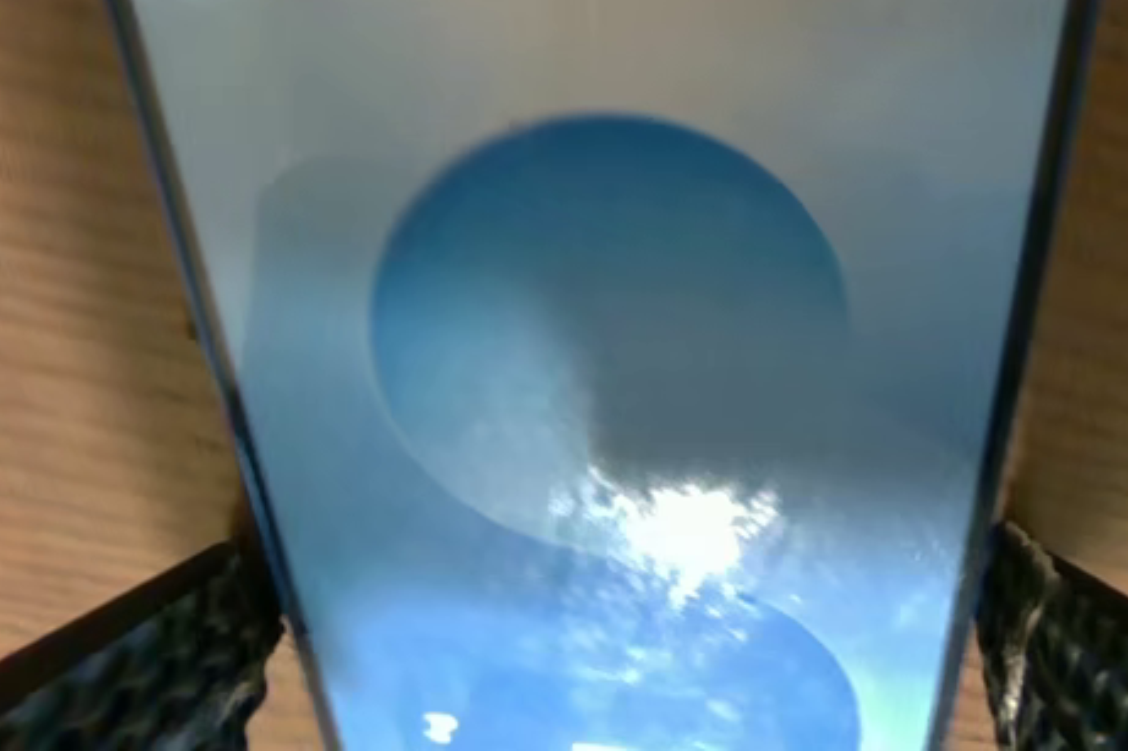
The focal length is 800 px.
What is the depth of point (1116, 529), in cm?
9.0
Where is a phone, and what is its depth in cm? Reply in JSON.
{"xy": [608, 128], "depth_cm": 6.8}
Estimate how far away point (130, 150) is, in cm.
7.3
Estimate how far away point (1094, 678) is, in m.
0.080
